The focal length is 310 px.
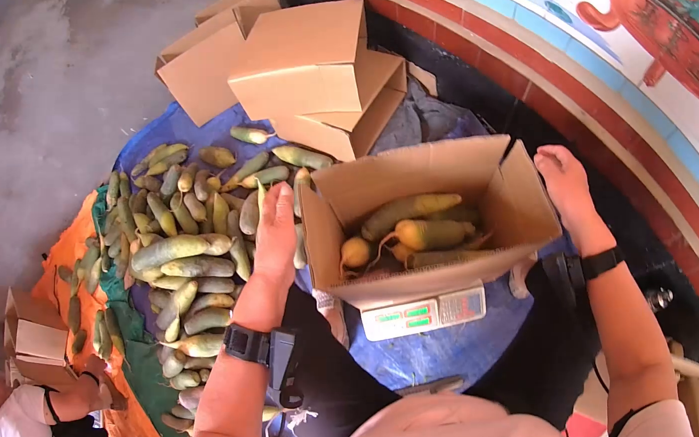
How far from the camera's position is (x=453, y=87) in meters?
0.873

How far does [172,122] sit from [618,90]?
155.9cm

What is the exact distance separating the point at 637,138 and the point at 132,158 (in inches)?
69.54

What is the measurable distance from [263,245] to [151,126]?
4.355 feet

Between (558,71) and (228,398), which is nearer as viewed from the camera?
(228,398)

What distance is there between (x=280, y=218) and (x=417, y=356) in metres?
0.586

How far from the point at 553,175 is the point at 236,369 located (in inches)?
17.14

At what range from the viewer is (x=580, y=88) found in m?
0.469

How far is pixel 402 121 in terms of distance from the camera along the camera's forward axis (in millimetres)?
1016

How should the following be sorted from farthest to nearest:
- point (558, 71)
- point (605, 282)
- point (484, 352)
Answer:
point (484, 352) → point (558, 71) → point (605, 282)

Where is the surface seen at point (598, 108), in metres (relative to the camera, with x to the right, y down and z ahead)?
(0.505, -0.247, 0.459)

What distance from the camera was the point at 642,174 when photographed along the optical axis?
42.3cm

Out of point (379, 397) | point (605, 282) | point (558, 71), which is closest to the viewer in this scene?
point (605, 282)

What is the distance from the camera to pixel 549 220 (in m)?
0.397

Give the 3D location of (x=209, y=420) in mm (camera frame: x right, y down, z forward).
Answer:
(-160, 207, 251)

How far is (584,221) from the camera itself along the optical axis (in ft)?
0.905

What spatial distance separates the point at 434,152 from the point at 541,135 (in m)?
0.405

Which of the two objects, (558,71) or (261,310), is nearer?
(261,310)

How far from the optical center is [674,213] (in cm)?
37.0

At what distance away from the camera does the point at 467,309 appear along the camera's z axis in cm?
73.4

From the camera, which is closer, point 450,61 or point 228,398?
point 228,398

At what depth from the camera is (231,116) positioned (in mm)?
1124

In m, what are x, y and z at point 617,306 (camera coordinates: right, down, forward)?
(0.280, 0.091, 0.224)
